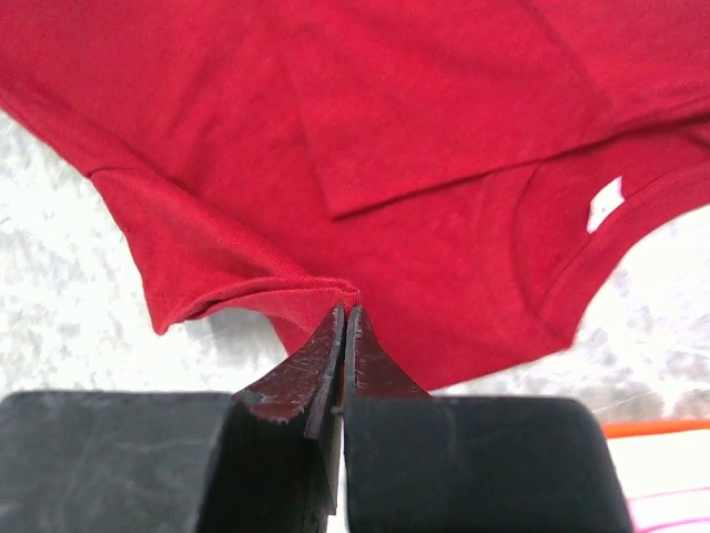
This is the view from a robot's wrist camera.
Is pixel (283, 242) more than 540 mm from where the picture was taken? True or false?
False

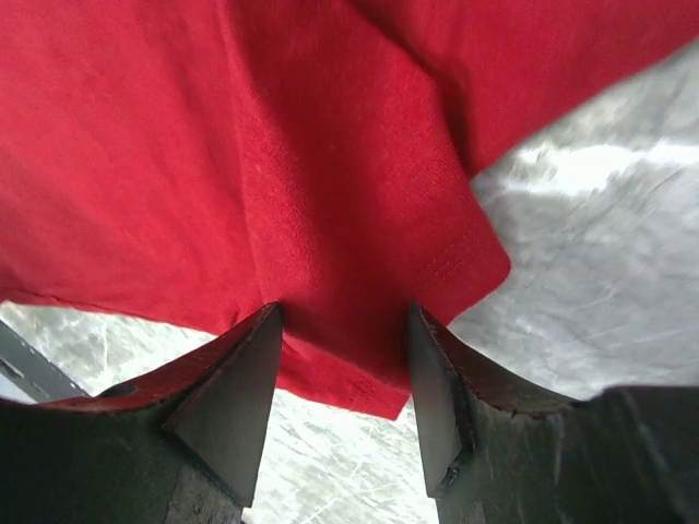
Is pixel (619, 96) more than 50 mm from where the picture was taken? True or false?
True

